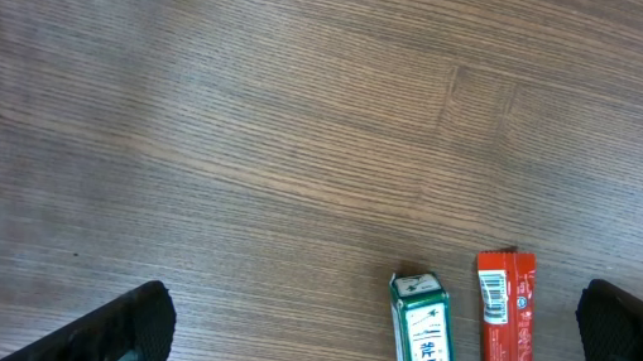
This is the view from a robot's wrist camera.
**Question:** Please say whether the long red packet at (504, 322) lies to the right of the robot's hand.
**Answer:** Yes.

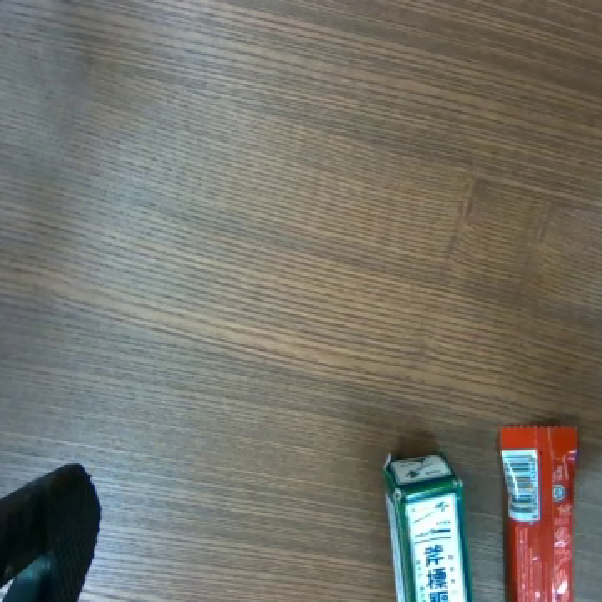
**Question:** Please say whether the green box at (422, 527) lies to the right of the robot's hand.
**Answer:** Yes.

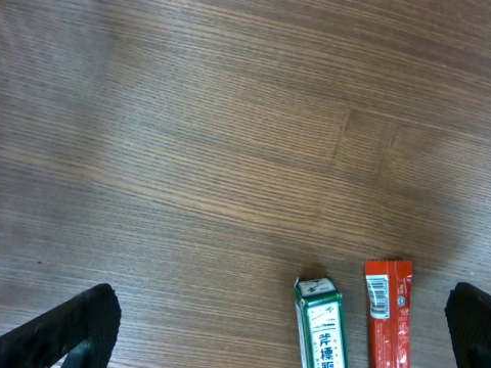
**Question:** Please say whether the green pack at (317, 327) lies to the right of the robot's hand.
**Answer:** Yes.

